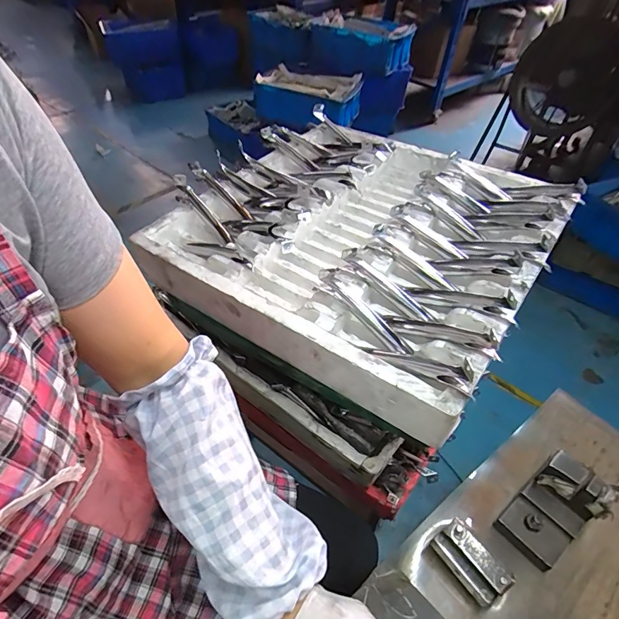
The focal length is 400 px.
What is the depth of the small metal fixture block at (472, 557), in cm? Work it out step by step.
Edge pixels: (441, 530), (500, 597)
Physical size ≈ 9.0 cm
Apparent size = sqrt((500 - 441)^2 + (597 - 530)^2) = 89 px
Depth = focal length * physical size / apparent size = 400 * 9.0 / 89 = 40.4 cm
